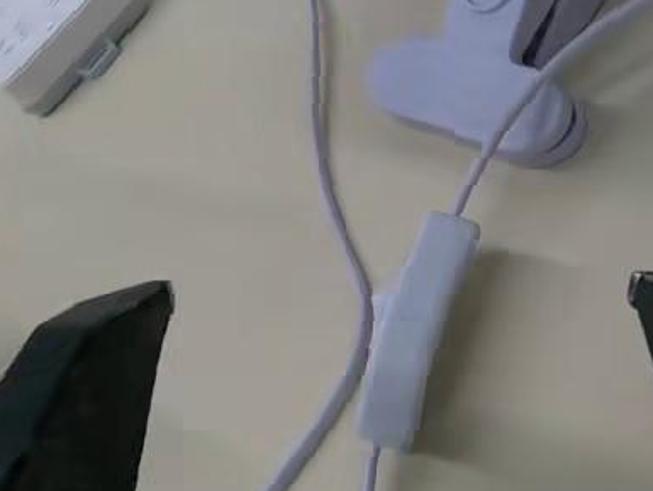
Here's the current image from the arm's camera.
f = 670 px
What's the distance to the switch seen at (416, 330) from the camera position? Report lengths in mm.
165 mm
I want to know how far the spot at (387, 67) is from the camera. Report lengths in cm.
22.6 cm
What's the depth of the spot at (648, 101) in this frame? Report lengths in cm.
19.3 cm
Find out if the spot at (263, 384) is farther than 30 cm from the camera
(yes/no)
no
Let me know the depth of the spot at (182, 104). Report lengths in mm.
297 mm
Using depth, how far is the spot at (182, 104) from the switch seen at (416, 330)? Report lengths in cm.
17.8 cm
